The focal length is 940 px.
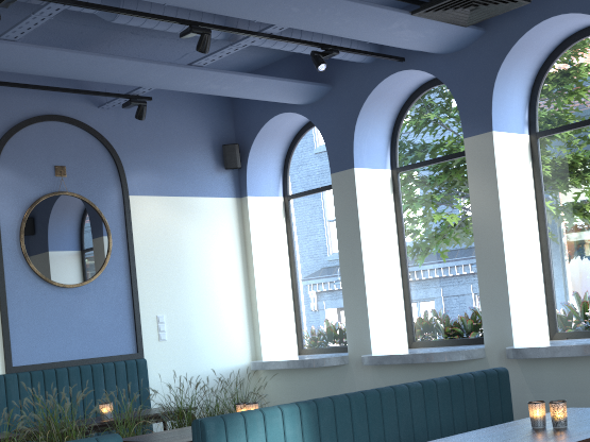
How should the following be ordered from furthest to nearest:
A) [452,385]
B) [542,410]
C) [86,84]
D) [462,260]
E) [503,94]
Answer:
[86,84], [462,260], [503,94], [452,385], [542,410]

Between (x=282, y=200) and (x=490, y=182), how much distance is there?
3.19 m

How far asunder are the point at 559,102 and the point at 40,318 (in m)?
4.72

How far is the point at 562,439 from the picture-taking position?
148 inches

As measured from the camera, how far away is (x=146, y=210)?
9.11m

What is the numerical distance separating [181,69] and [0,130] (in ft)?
5.77

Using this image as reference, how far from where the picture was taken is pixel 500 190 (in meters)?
7.28

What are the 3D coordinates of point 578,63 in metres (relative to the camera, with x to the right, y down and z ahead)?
(2.21, -1.23, 7.29)

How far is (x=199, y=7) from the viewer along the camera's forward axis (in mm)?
6182

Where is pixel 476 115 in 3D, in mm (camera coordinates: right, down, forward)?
(1437, -834, 7442)

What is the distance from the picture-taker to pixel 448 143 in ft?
27.3

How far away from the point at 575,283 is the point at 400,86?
2.41 metres

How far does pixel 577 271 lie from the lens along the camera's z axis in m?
7.27

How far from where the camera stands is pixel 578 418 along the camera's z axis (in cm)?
436

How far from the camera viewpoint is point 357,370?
8.49 m

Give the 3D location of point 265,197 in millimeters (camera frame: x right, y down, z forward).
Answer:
(-303, -243, 9906)

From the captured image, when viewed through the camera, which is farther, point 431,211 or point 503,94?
point 431,211

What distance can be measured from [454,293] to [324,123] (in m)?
2.00

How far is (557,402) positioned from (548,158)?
12.4ft

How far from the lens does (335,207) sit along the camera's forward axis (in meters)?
8.73

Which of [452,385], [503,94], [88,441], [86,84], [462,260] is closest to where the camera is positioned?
[88,441]

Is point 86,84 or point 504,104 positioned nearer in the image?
point 504,104

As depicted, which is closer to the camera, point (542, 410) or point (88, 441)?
point (88, 441)
